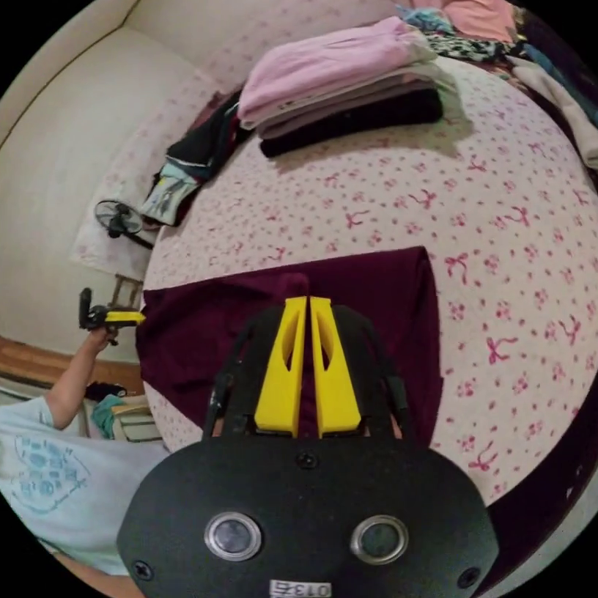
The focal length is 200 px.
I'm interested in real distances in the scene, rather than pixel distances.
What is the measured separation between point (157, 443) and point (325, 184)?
1.19m

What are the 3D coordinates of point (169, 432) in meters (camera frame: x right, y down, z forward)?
(-0.356, 0.359, 0.425)

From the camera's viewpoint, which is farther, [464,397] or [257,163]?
[257,163]

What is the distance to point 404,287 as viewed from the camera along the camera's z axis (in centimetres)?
19.4

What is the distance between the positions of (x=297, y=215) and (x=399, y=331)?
24.2 centimetres

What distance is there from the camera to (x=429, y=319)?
0.18 metres

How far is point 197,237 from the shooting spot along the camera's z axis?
0.54 metres

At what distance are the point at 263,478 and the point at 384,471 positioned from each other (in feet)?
0.10

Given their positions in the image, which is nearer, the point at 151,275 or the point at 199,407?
the point at 199,407

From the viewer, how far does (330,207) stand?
0.29 meters

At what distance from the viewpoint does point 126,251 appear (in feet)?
5.10

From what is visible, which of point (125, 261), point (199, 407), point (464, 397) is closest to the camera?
point (464, 397)

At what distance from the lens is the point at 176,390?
0.41 metres

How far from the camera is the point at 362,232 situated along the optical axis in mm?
252

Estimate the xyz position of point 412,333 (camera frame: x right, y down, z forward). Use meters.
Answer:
(0.114, 0.034, 0.185)

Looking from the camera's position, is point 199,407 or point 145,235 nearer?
point 199,407

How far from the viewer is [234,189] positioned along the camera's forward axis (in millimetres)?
491

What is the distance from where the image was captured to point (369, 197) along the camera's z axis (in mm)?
257

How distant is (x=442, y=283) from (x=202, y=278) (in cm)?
47.1

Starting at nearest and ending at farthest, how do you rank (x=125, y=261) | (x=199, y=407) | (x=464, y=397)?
(x=464, y=397) < (x=199, y=407) < (x=125, y=261)

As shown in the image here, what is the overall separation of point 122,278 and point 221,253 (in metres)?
1.85

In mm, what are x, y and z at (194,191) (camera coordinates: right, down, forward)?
(-389, -396, 647)

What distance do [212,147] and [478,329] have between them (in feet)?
2.57
